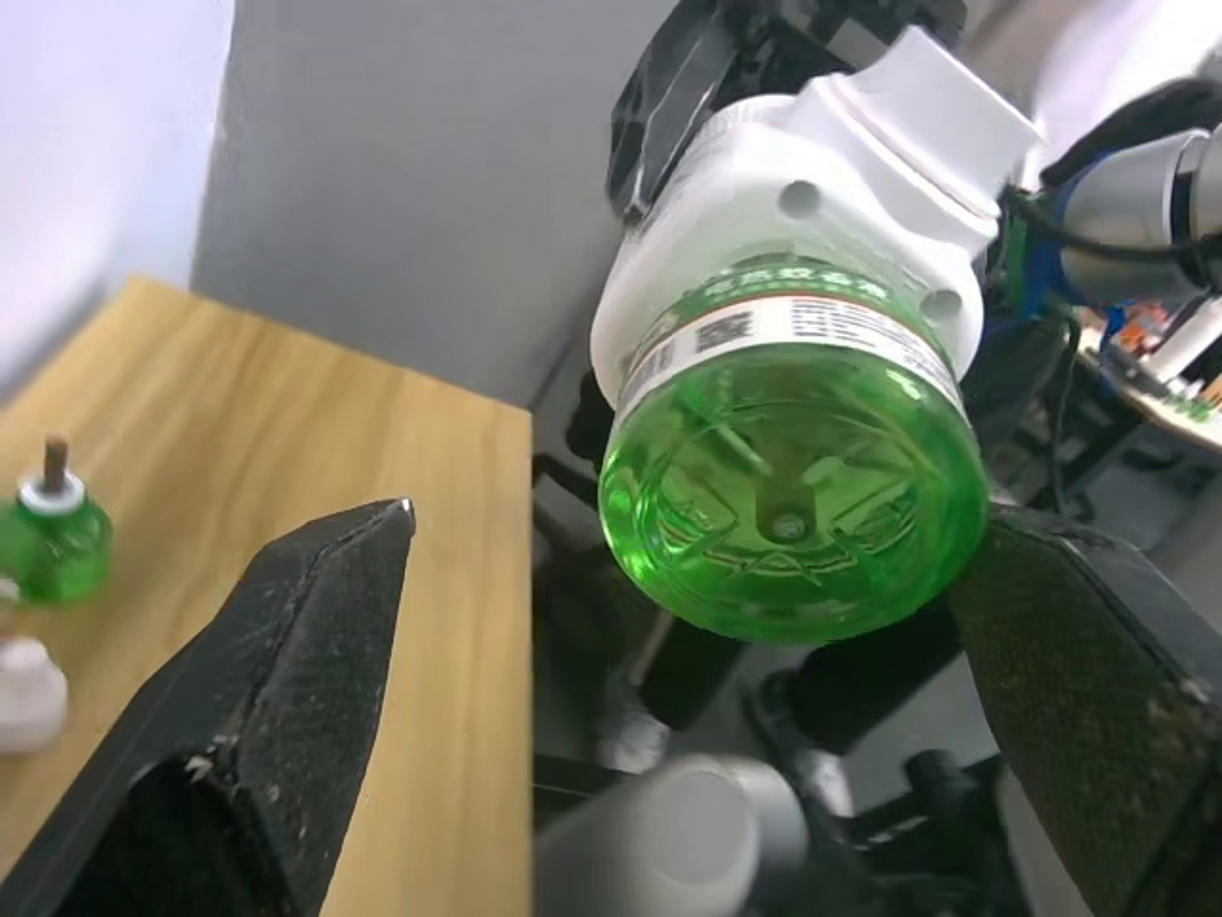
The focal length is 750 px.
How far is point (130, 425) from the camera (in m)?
0.421
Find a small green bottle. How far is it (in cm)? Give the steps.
Location: (58, 526)
Endpoints: (43, 473), (73, 600)
Size in the image = sqrt((73 - 43)**2 + (600 - 473)**2) = 130 px
Actual size ~ 5.6 cm
Depth = focal length * actual size / size in the image = 750 * 5.6 / 130 = 32.3 cm
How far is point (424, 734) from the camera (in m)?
0.353
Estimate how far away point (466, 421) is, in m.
0.567
